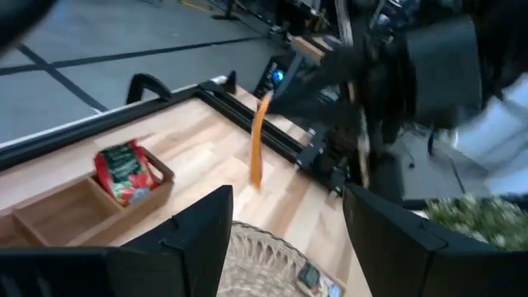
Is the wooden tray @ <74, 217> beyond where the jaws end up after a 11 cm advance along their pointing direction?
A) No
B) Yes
B

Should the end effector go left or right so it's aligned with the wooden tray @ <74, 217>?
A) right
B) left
B

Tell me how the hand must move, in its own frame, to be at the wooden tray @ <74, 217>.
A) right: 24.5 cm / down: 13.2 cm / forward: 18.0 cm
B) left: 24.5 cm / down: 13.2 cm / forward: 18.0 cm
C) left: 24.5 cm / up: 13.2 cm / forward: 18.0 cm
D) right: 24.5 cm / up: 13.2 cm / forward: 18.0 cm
B

